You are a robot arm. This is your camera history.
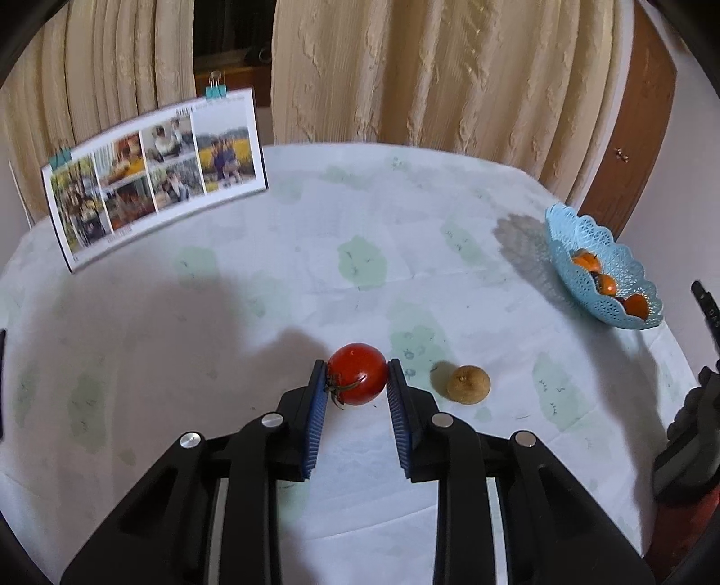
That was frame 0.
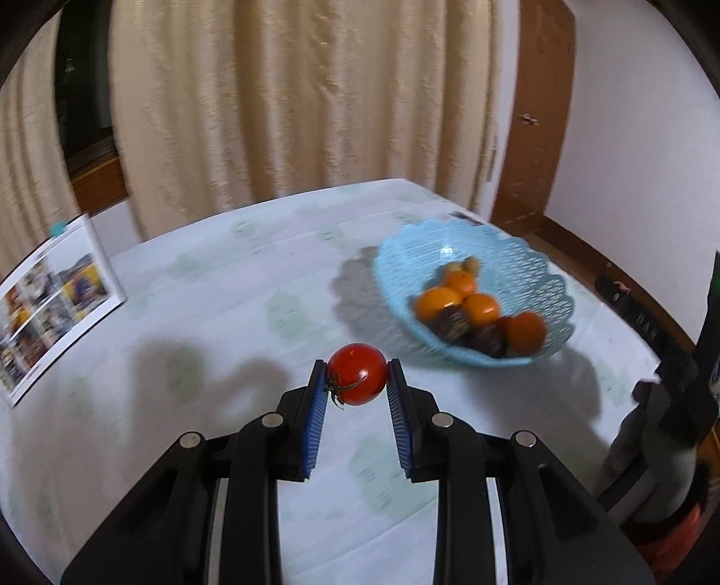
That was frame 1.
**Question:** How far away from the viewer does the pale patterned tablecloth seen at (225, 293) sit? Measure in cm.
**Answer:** 30 centimeters

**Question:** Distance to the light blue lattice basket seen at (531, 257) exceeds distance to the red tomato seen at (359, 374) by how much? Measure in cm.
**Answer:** 18 centimeters

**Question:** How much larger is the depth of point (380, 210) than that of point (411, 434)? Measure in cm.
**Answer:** 39 centimeters

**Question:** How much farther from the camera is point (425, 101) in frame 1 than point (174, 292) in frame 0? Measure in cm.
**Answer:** 48 centimeters

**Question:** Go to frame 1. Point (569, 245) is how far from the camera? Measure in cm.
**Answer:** 187 centimeters

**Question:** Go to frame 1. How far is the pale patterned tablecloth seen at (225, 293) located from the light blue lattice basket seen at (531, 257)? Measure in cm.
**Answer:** 37 centimeters

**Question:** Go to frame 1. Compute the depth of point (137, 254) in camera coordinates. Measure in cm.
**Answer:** 34 centimeters

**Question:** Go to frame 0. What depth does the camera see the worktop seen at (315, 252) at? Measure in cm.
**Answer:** 26 centimeters

